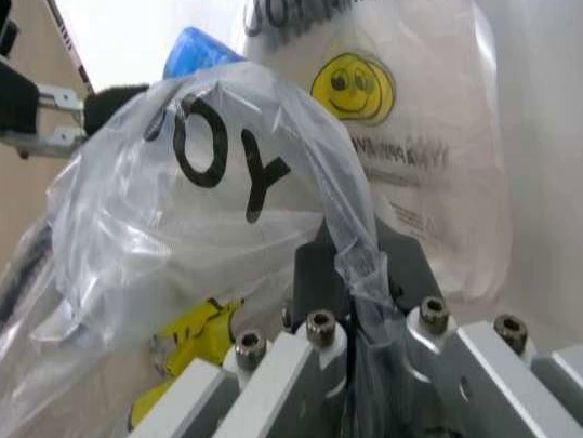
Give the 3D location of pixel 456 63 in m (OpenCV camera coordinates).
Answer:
(0.133, -0.094, 0.278)

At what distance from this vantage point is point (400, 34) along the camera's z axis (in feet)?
1.058

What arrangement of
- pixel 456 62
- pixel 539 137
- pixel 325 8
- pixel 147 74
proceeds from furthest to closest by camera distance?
pixel 147 74, pixel 325 8, pixel 539 137, pixel 456 62

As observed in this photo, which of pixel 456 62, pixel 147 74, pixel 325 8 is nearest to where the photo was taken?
pixel 456 62

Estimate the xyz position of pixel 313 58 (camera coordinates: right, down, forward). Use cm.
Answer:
(2.6, -14.2, 41.8)

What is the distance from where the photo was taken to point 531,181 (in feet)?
1.132

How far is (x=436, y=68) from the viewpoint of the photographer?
29.8cm

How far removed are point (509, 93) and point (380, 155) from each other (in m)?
0.139

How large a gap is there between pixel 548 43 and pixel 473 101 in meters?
0.092

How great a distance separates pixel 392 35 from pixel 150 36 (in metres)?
0.502

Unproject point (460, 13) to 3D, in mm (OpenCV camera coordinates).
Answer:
(127, -116, 260)

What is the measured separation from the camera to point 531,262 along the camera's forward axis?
37.5cm

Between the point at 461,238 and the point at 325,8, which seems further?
the point at 325,8

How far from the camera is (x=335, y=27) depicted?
410 millimetres

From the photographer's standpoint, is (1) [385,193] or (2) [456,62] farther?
(1) [385,193]

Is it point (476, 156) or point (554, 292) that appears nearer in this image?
point (476, 156)

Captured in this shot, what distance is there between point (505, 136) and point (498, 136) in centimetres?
8.6

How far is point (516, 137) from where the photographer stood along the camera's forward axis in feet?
1.111

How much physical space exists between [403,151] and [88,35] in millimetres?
778

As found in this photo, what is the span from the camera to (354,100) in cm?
41.7

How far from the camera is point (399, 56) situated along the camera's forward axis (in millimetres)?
334

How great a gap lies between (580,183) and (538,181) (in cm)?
3.4

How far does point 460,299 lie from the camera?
353 millimetres
